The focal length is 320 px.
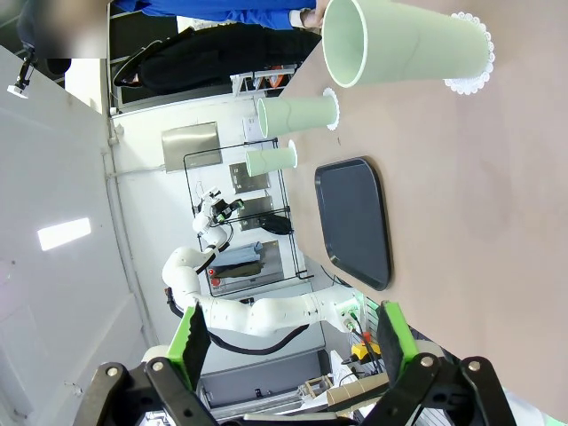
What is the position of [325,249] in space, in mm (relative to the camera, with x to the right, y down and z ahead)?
(110, 83, 946)

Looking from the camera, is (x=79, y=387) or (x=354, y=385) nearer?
(x=354, y=385)

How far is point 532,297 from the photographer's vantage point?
0.26 meters

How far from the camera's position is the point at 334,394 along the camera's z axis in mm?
796

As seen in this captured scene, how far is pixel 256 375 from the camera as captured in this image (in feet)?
16.18

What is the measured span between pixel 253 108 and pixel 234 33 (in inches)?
91.96

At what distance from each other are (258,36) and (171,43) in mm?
657

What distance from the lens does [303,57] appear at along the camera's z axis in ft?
7.99

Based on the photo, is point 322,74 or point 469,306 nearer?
point 469,306

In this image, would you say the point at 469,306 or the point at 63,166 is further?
the point at 63,166

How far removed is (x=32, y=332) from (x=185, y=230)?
273.9 cm

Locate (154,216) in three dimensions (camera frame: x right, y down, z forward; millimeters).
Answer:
(-1854, -65, 4229)

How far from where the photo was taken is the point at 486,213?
1.051 feet

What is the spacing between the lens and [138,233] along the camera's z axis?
4190 mm

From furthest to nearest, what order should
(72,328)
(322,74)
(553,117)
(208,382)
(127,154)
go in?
1. (208,382)
2. (127,154)
3. (72,328)
4. (322,74)
5. (553,117)

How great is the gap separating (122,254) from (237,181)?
72.74 inches

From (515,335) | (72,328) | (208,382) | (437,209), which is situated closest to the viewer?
(515,335)

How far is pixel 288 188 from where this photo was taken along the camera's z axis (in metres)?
1.25

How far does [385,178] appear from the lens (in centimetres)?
53.5

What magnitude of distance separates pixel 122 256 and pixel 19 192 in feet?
6.90

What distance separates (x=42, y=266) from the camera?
2043mm

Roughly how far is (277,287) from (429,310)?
4207mm

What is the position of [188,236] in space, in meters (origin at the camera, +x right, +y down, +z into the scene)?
(-1.381, 0.206, 4.330)
